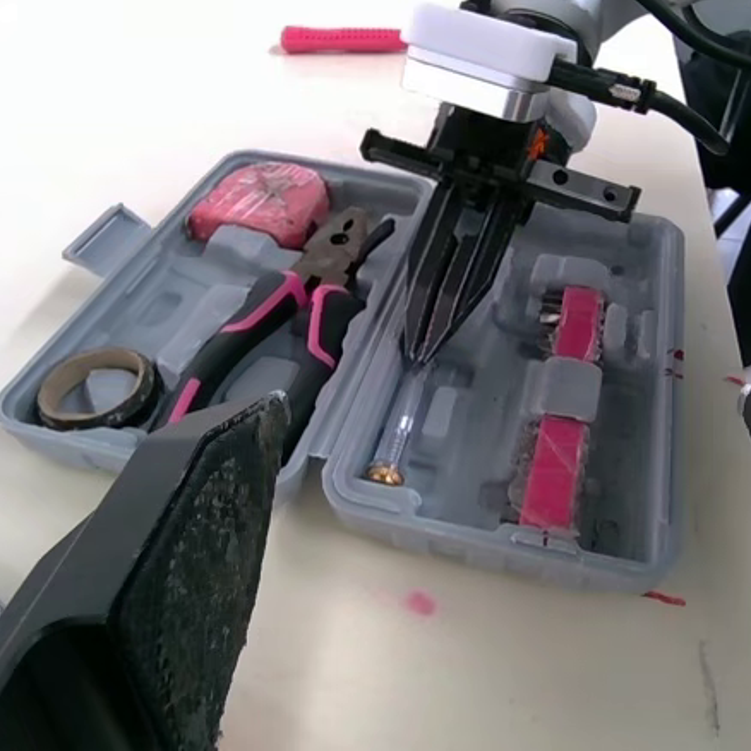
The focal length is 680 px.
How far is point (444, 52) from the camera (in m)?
0.201
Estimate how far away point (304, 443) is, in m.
0.232
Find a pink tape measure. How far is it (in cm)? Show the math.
Pixel: (256, 203)
Edges: (203, 197), (327, 209)
Apparent size = √((327 - 203)² + (209 - 197)²) = 125 px
Actual size ≈ 6.0 cm
Depth = focal length · actual size / apparent size = 680 · 6.0 / 125 = 32.6 cm
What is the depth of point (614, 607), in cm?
21.6
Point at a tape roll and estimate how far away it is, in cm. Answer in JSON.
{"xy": [84, 388], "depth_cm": 25.0}
